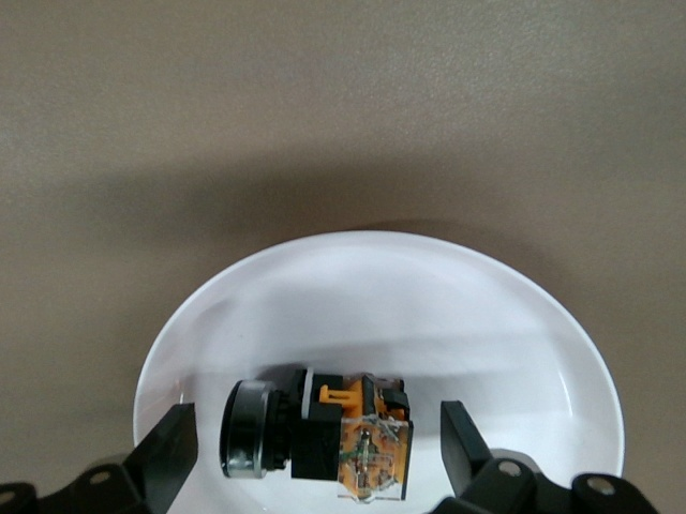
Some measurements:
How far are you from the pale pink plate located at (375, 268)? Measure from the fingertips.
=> 0.062 metres
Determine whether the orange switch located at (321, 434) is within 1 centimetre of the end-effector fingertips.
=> no
